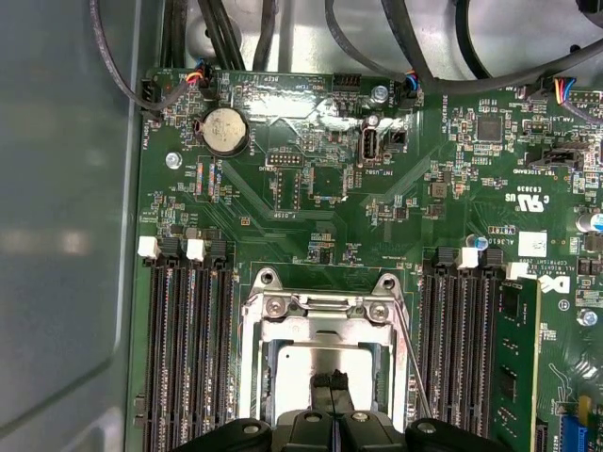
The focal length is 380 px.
Operator: Estimate how far from the lens pixel (135, 256) is. Use m. Tell me briefly.
Robot: I'd say 0.172m.
Operator: Which of pixel (521, 110) and pixel (30, 283) is at the front, depth-wise? Tell me briefly.
Robot: Pixel (30, 283).
Operator: From where this photo was taken, how far away is pixel (484, 224) in m? Tell me briefly.
Robot: Approximately 0.172m.
Operator: Quick one: depth of pixel (50, 348) in m? Tell me briefly.
Robot: Depth: 0.122m.
Operator: Along the viewing direction, how far away is pixel (52, 427) in m? Tell me briefly.
Robot: That's 0.124m.
Operator: How far does pixel (108, 311) lie from the point of view of this shot in m? Tell me briefly.
Robot: It's 0.158m away.
